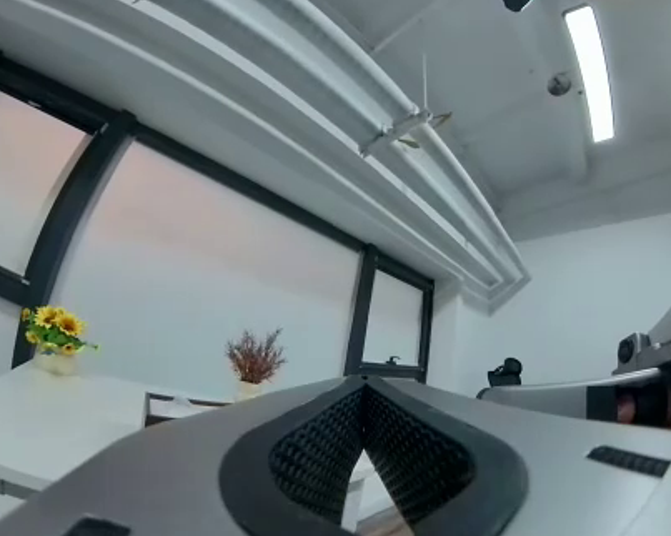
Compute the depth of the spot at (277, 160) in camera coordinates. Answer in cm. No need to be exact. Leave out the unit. 115
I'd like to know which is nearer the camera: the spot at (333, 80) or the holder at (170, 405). holder at (170, 405)
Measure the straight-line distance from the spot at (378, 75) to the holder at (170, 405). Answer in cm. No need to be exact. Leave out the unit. 121
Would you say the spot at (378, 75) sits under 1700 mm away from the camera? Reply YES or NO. YES
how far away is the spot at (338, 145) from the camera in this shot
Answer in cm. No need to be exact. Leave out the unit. 128
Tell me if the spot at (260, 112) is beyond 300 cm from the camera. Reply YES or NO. NO
